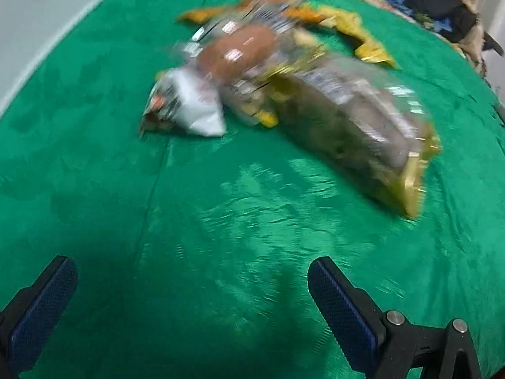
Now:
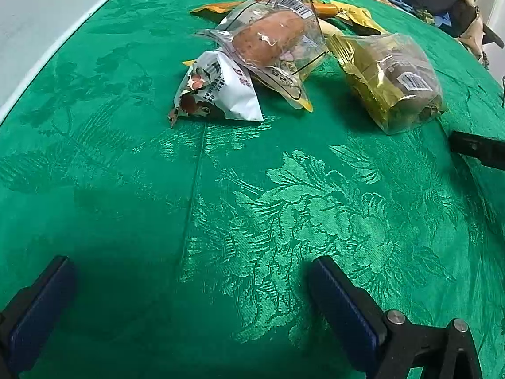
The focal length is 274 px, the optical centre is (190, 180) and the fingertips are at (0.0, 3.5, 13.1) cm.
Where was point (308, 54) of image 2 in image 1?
[274, 71]
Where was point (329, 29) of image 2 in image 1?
[306, 41]
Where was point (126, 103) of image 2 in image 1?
[102, 113]
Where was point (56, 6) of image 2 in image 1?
[46, 14]
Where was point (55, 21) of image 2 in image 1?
[45, 27]
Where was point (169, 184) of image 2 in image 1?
[131, 193]
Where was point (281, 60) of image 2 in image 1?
[243, 77]
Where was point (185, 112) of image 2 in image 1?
[151, 126]
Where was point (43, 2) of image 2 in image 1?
[32, 11]
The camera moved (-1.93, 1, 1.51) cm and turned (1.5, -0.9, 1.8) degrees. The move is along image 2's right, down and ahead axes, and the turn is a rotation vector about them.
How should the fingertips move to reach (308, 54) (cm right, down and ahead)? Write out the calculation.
In image 1: (274, 71)
Lens distortion: too large to triangulate
Depth: about 15.5 cm
Right of the camera: about 7.8 cm
Down from the camera: about -8.3 cm
Offset = (right, down, depth) - fingertips = (7.8, -8.3, 15.5) - (0.0, 3.5, 13.1) = (7.8, -11.8, 2.4) cm
Between the fingers? no
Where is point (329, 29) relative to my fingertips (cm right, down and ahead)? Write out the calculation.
In image 1: (306, 41)
Lens distortion: too large to triangulate
Depth: about 19.0 cm
Right of the camera: about 12.1 cm
Down from the camera: about -13.2 cm
Offset = (right, down, depth) - fingertips = (12.1, -13.2, 19.0) - (0.0, 3.5, 13.1) = (12.1, -16.7, 5.9) cm
Between the fingers? no
